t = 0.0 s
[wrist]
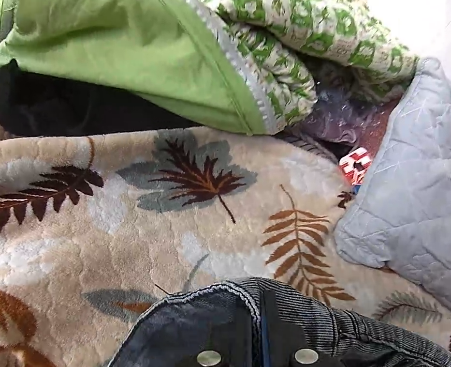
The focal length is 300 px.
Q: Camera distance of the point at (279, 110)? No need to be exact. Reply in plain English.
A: Looks like 38 cm.
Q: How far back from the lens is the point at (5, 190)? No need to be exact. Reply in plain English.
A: Somewhere near 23 cm.
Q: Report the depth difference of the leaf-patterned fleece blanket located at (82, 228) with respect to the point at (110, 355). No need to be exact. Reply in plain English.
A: The leaf-patterned fleece blanket located at (82, 228) is farther by 6 cm.
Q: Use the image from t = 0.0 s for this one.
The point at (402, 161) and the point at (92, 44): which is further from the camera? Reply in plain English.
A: That would be the point at (402, 161).
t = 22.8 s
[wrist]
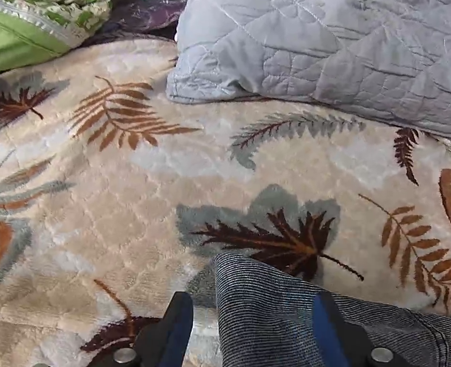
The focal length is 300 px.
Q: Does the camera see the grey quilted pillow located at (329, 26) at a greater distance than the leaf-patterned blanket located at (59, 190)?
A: Yes.
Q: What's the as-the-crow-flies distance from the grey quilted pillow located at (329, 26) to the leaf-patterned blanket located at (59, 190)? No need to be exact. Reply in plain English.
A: That's roughly 37 cm.
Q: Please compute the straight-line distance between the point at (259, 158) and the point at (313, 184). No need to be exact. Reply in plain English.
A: Around 6 cm, point to point.
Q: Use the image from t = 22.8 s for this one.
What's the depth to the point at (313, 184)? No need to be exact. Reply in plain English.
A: Somewhere near 29 cm.
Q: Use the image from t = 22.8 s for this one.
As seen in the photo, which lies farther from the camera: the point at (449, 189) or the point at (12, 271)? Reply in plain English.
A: The point at (449, 189), it's more distant.
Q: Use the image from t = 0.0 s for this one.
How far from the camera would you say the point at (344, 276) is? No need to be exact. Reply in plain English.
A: I'd estimate 36 cm.
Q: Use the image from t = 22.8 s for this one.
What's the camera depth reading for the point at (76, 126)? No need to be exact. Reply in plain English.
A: Close to 29 cm.
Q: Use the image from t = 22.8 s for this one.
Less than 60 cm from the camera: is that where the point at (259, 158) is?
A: Yes.
